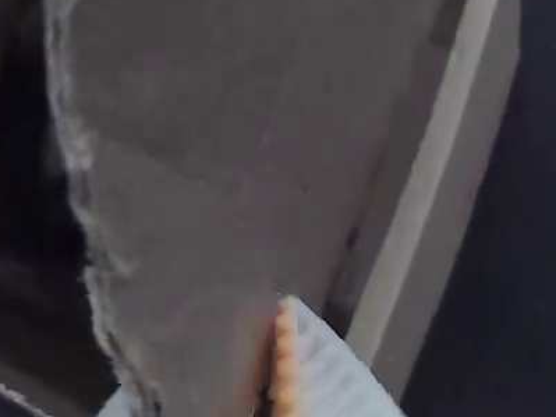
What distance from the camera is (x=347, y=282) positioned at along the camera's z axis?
0.134 meters

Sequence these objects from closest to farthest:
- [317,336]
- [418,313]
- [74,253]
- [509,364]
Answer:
[317,336], [418,313], [509,364], [74,253]

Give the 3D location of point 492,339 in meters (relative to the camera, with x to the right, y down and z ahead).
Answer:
(0.062, 0.038, 0.210)

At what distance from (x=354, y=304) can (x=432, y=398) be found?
3.66 inches

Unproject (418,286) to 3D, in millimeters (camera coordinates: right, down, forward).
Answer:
(29, 16, 153)

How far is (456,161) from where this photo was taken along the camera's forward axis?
14.6 centimetres

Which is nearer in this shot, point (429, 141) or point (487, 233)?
point (429, 141)

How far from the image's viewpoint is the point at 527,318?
0.208 m

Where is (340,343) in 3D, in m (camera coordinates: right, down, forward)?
(0.010, 0.022, 0.121)

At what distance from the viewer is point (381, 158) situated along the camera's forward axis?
0.136 m

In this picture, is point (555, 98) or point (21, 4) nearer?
point (555, 98)

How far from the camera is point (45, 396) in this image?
0.151 m

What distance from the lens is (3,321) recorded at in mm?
196

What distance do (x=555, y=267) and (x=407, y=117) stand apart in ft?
0.319

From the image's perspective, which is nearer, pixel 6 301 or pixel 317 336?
pixel 317 336

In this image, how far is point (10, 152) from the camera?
239 mm

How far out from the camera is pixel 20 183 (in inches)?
9.52

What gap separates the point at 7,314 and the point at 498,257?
142 millimetres

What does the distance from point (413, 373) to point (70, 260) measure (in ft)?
0.370

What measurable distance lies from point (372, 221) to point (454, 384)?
96 millimetres

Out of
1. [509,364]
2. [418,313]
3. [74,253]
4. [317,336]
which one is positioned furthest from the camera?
[74,253]

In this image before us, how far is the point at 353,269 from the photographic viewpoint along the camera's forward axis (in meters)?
0.134
